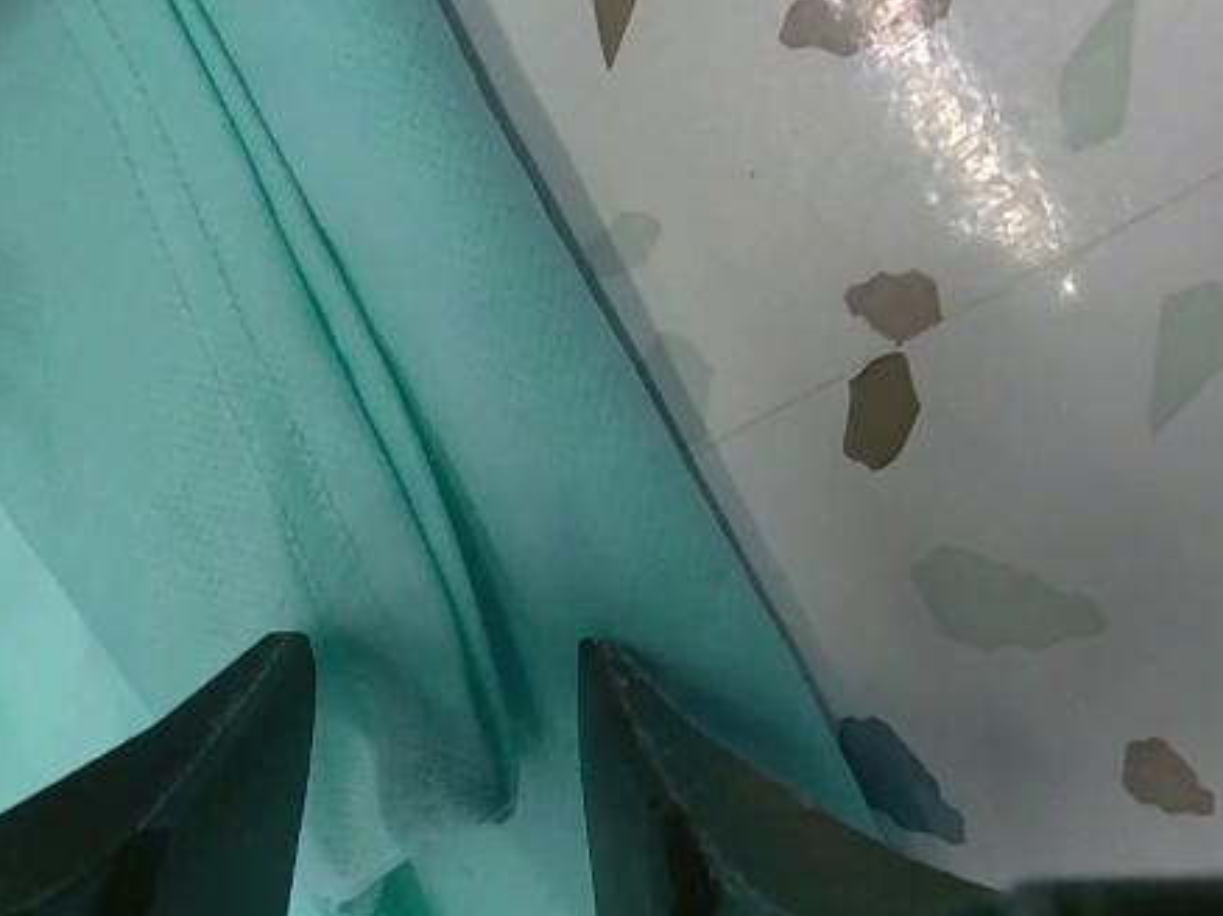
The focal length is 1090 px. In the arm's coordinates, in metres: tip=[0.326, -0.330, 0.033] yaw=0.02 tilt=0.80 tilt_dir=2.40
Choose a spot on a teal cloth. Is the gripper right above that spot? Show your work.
Teal cloth: pixel (135, 289)
Spot straight below the gripper: (471, 641)
Error right in the picture ~ -0.056 m
Error up in the picture ~ 0.045 m
Picture right, in the arm's axes = (cos(yaw), sin(yaw)) = (cos(0.02), sin(0.02)) = (1.000, 0.020)
Picture up, in the arm's axes = (-sin(yaw), cos(yaw)) = (-0.020, 1.000)
Move = error right * picture right + error up * picture up = -0.056 * (1.000, 0.020) + 0.045 * (-0.020, 1.000) = (-0.057, 0.044) m
New position = tip + move = (0.326, -0.330) + (-0.057, 0.044) = (0.269, -0.286) m
Length of the move = sqrt((-0.057)**2 + 0.044**2) = 0.072 m
Lined up (within 0.02 m)? 0.072 >= 0.02, so no
